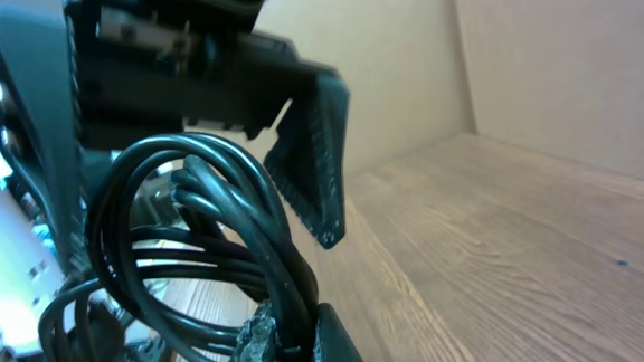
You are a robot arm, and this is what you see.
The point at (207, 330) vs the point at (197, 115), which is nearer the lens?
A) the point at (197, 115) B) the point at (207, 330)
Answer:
B
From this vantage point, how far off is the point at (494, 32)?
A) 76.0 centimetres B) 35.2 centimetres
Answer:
A
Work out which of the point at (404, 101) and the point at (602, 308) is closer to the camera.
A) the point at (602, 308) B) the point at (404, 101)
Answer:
A
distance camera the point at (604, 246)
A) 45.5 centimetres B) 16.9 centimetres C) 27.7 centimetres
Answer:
A
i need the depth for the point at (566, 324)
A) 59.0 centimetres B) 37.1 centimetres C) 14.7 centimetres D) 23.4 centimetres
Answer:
B
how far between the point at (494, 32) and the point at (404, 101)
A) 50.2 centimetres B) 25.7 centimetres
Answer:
B
